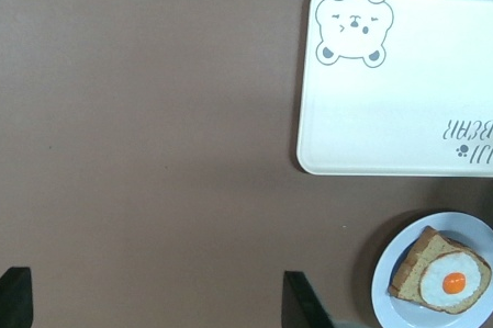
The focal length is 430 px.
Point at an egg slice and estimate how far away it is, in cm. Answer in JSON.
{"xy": [450, 281], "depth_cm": 61.6}
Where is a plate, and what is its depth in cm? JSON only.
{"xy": [418, 326], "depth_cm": 64.7}
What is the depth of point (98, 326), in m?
0.609
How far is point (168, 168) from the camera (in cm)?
58.7
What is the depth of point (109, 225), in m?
0.588
